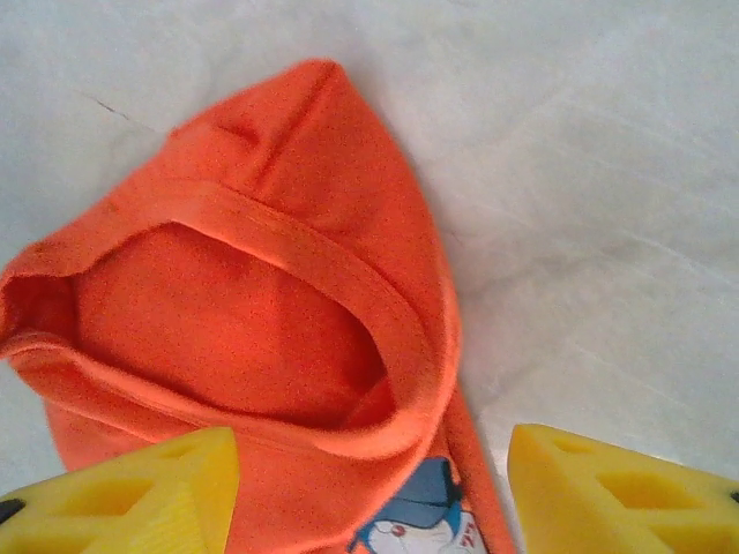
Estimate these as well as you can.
Tell me the up/down offset of the fabric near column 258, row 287 relative to the end effector's line of sight in the wrist image. Answer: 0.5 cm up.
How far left or right should I steer the arm to line up with the fabric? Answer: 3.6 cm to the left.
How much approach distance remains between the fingertips and the fabric? Answer: 6.2 cm.
